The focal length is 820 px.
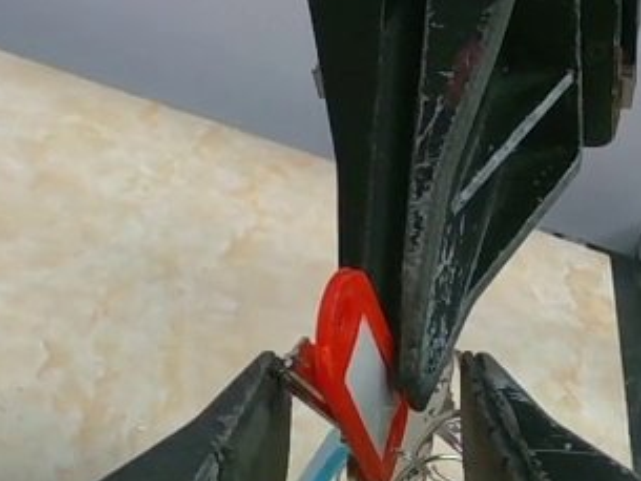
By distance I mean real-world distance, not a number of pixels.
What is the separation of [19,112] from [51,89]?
0.150 feet

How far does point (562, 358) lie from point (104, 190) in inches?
12.15

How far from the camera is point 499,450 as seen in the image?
10.6cm

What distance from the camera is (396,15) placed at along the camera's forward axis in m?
0.147

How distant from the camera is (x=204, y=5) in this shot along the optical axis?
68.1 centimetres

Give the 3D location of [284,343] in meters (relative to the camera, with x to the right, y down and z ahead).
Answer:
(-0.019, 0.057, 0.453)

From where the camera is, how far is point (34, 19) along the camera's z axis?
0.724 m

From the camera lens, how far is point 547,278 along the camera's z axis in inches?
22.53

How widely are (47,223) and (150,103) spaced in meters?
0.185

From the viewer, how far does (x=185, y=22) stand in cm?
69.1

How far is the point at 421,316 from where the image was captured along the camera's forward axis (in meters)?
0.143

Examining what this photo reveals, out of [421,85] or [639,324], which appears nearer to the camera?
[421,85]

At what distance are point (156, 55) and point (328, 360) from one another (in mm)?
632

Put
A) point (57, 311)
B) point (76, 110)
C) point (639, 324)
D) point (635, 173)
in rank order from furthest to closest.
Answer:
point (635, 173) > point (76, 110) > point (639, 324) > point (57, 311)

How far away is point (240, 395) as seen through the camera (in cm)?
12.3

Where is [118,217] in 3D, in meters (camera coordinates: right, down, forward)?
(-0.124, -0.014, 0.515)

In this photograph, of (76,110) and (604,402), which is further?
(76,110)

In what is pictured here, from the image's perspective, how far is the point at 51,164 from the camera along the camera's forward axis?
0.545 m

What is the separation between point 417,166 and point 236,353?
0.310 meters

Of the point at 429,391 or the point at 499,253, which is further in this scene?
the point at 499,253

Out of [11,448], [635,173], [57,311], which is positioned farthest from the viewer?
[635,173]

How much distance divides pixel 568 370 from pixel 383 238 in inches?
14.99

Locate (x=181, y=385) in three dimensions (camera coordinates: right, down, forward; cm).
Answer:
(-6.8, 7.2, 40.9)
